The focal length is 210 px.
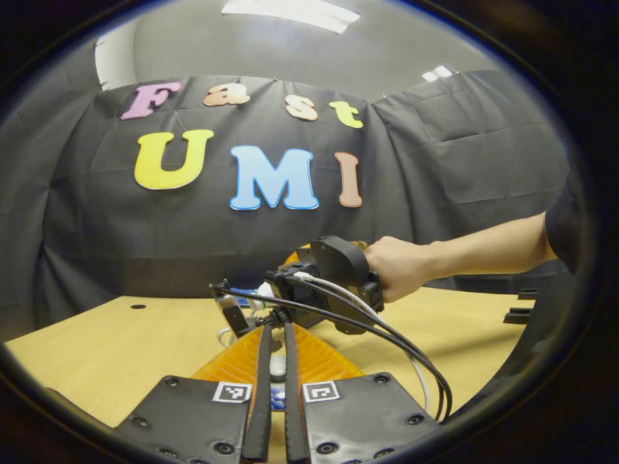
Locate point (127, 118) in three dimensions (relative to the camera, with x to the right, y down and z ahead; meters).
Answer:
(-0.893, -0.706, 0.582)

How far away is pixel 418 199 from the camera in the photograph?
101.0 centimetres

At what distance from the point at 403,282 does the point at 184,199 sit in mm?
791

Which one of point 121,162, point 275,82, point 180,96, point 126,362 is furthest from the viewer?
point 275,82

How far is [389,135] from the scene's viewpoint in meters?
1.174

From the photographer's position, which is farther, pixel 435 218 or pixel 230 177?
pixel 435 218

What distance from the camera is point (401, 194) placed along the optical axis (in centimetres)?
108.3

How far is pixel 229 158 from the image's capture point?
0.796 m

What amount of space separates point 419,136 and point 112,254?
1.686 meters

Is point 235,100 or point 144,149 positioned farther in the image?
point 235,100

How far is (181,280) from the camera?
0.665 meters

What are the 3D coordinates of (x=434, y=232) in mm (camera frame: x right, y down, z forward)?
(651, 0, 920)

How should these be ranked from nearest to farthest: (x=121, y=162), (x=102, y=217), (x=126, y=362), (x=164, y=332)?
1. (x=126, y=362)
2. (x=164, y=332)
3. (x=102, y=217)
4. (x=121, y=162)

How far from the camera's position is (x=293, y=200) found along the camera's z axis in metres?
0.871

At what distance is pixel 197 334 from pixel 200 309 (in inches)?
8.33

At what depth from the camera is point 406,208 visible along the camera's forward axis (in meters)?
1.067

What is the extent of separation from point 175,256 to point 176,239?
0.244 ft

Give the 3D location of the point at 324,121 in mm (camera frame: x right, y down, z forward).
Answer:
(113, -731, 1048)

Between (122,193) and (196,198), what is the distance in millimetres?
343

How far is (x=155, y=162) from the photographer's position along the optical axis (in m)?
0.645

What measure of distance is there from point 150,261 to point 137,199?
299 mm

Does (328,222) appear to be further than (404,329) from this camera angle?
Yes

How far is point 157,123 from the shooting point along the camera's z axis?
26.09 inches
